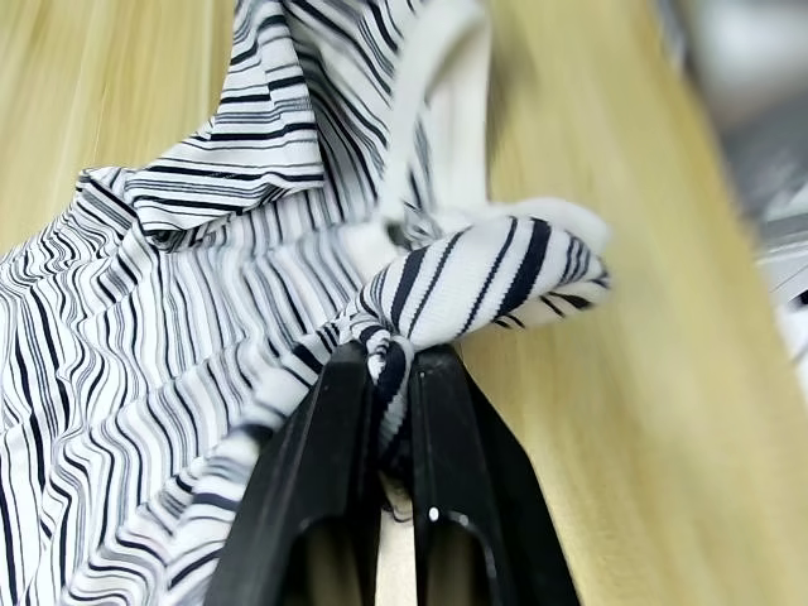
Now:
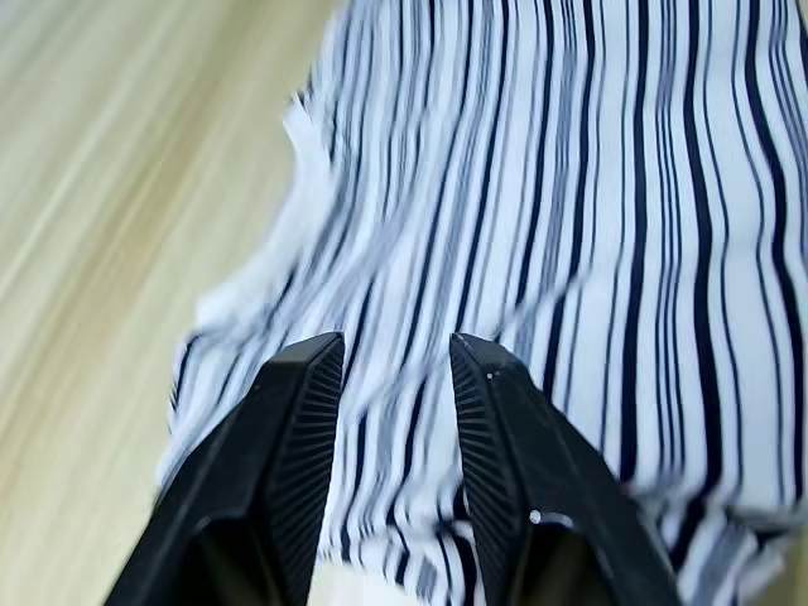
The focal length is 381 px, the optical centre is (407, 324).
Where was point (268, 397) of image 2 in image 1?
on the gripper
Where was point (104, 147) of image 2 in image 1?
out of view
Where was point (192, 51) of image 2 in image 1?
out of view
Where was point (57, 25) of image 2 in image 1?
out of view
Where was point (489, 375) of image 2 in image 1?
on the gripper
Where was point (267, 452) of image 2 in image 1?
on the gripper
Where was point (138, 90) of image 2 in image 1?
out of view
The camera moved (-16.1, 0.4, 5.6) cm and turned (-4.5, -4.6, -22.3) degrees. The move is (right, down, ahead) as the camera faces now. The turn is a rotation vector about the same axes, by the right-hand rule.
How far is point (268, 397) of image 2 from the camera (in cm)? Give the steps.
In image 1: it moves with the camera, so can't triangulate
Depth by eye ≈ 6.6 cm
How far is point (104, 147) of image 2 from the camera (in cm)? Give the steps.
In image 1: out of view, so can't triangulate
Depth by eye ≈ 28.0 cm
